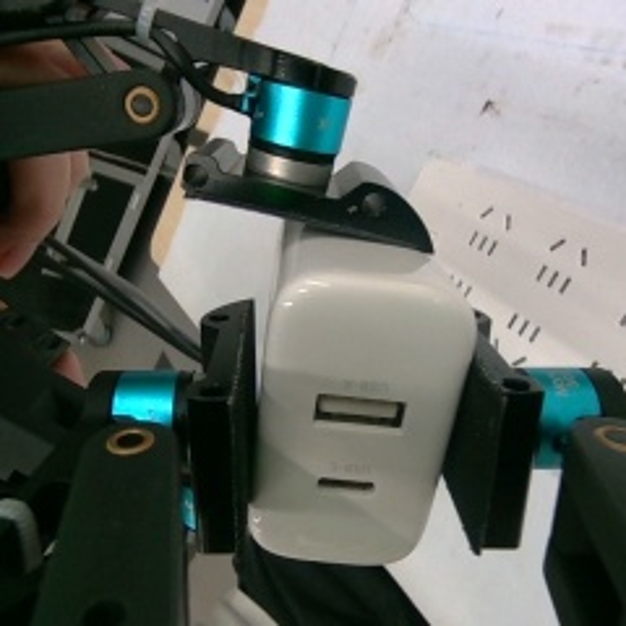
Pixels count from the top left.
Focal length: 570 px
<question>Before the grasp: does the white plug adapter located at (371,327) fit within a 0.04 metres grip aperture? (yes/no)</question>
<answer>yes</answer>
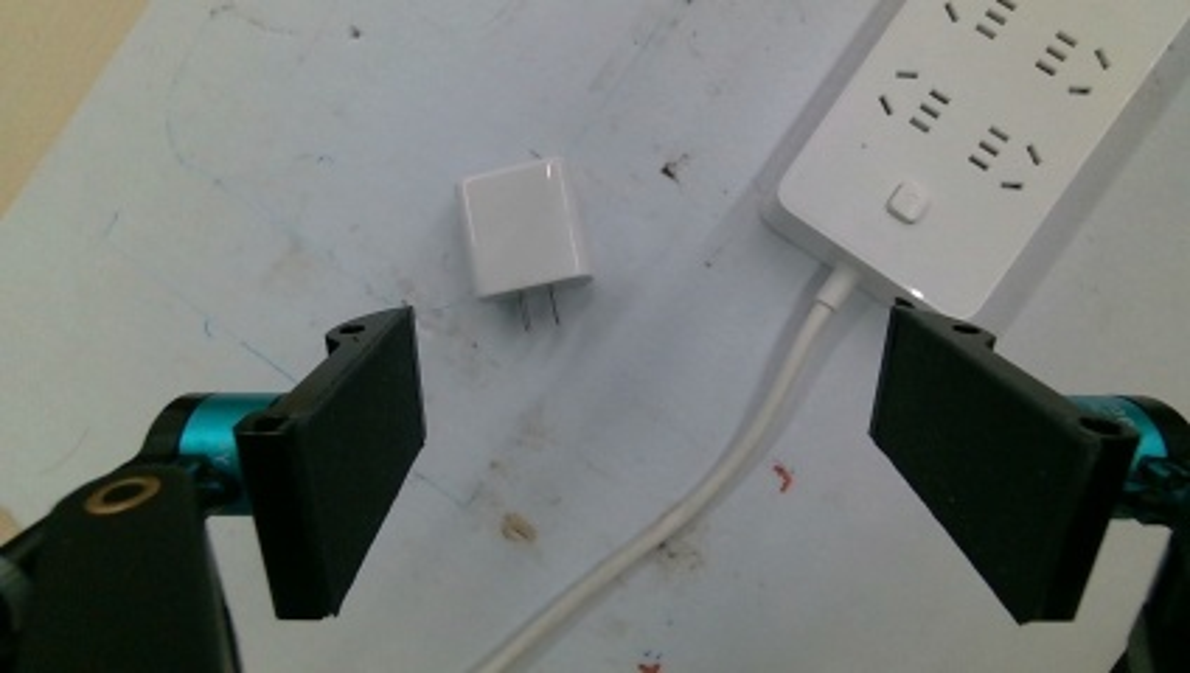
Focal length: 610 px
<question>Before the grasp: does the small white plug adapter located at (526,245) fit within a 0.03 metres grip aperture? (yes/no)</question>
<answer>no</answer>
